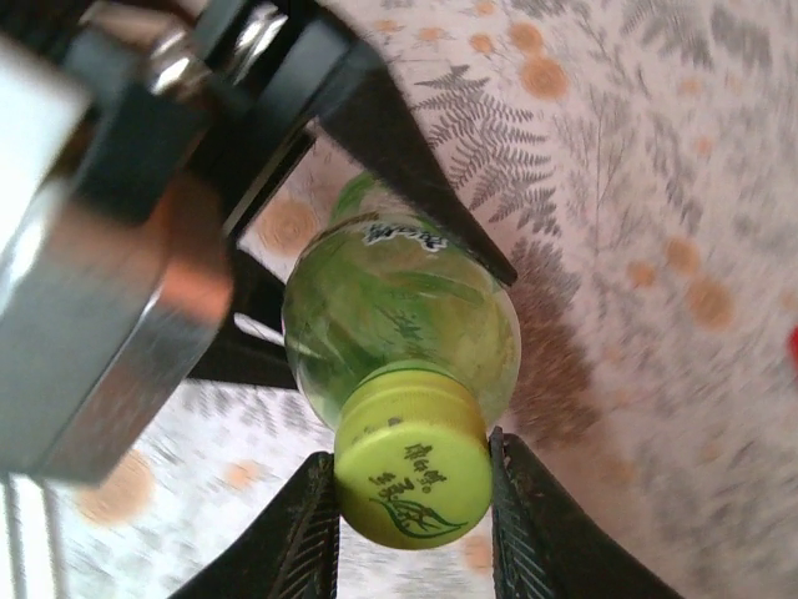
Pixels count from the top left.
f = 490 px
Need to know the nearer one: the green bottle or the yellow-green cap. the yellow-green cap
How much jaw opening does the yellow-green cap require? roughly 0.027 meters
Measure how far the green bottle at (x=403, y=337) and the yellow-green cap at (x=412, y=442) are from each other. roughly 0.032 meters
